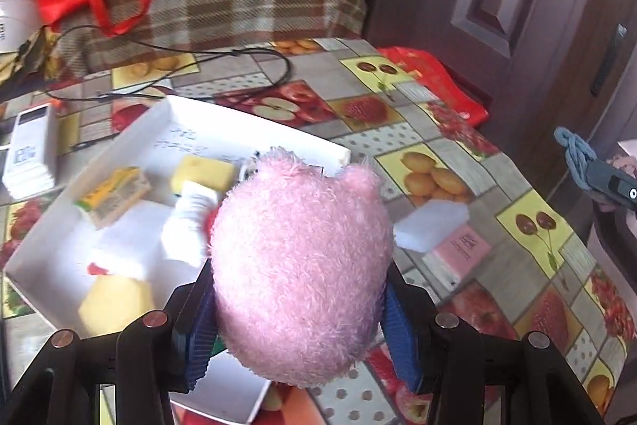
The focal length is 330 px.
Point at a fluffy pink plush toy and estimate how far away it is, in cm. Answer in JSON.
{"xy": [300, 266], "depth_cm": 8.3}
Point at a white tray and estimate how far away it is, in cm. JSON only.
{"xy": [38, 253], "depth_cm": 23.7}
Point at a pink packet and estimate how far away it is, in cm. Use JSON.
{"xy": [460, 253], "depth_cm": 30.1}
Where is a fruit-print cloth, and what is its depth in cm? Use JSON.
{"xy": [537, 226], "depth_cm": 37.3}
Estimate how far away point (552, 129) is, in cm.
47.7
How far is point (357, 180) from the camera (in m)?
0.104
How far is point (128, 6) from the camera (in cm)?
53.0
